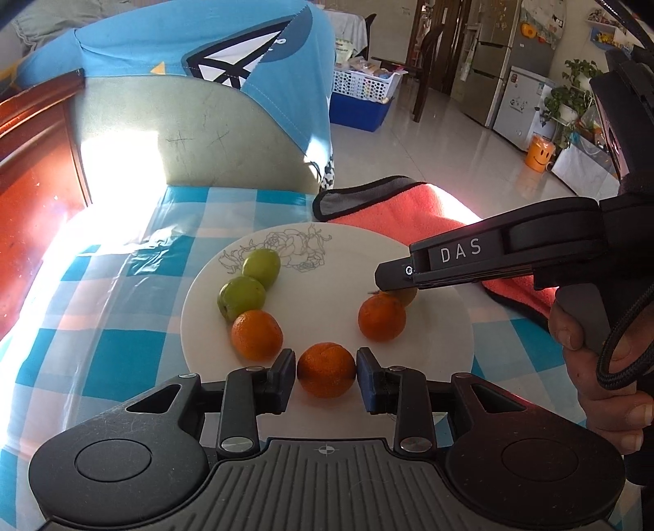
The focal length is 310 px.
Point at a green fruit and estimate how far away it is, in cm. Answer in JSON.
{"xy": [262, 264], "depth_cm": 21.7}
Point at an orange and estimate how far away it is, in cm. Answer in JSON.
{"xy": [257, 338], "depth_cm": 17.0}
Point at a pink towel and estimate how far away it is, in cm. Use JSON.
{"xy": [423, 210], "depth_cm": 31.1}
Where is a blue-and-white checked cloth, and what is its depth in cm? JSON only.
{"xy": [94, 336], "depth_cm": 17.7}
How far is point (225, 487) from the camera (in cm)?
4.7
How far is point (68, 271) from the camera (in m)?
0.218
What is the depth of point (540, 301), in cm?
23.5
